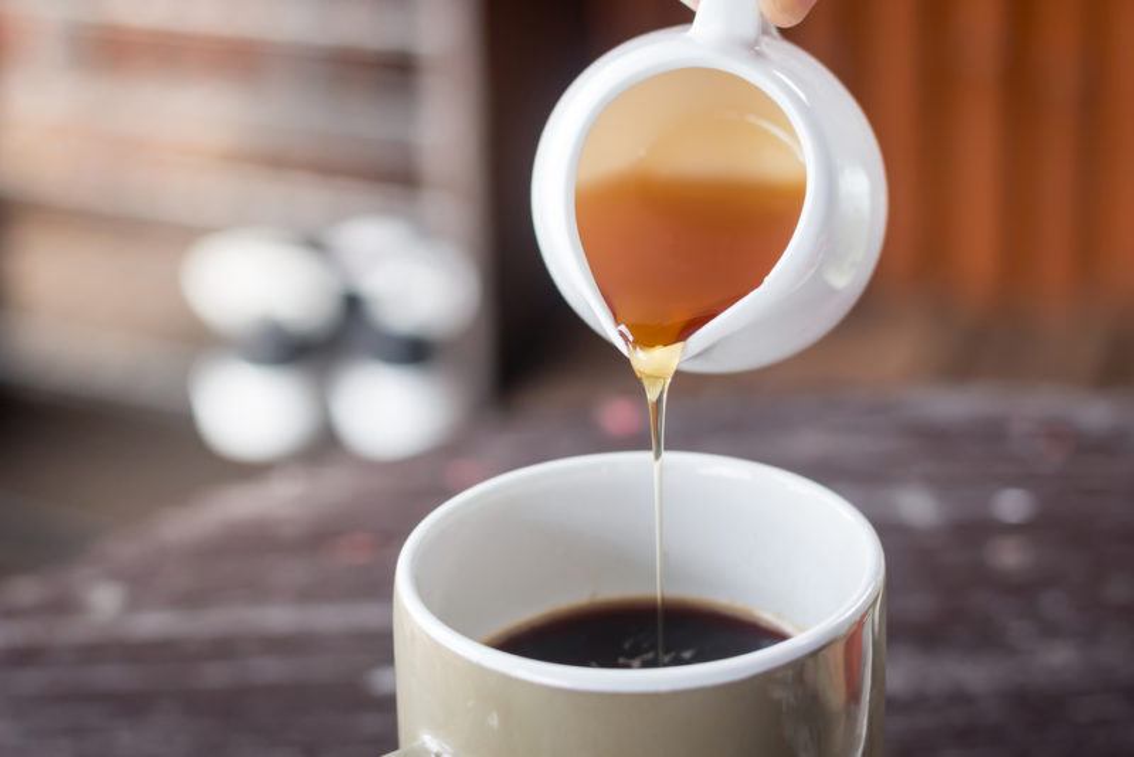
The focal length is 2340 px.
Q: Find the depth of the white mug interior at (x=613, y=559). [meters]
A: 0.432 meters.
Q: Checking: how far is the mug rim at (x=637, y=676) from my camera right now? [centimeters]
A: 35.2 centimeters.
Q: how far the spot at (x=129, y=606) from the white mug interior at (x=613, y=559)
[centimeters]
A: 14.5 centimeters.
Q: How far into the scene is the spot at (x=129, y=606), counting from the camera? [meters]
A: 0.528 meters.
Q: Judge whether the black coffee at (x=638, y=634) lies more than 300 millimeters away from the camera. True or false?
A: True.
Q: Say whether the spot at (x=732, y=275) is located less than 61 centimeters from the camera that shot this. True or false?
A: True.
